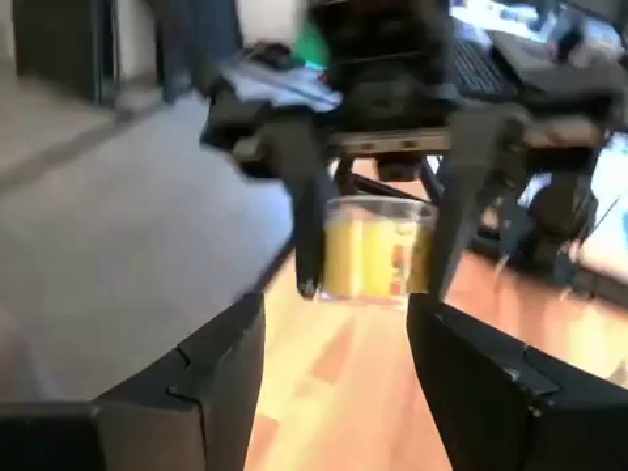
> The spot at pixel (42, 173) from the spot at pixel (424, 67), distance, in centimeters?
226.3 centimetres
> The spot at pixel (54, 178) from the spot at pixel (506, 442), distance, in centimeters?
231.1 centimetres
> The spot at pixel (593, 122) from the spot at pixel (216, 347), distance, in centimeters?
17.9 centimetres
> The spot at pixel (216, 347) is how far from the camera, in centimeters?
7.4 centimetres
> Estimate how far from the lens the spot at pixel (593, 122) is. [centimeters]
17.6 centimetres
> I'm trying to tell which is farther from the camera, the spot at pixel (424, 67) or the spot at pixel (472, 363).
The spot at pixel (424, 67)
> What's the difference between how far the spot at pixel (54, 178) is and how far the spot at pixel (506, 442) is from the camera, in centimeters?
190.9 centimetres
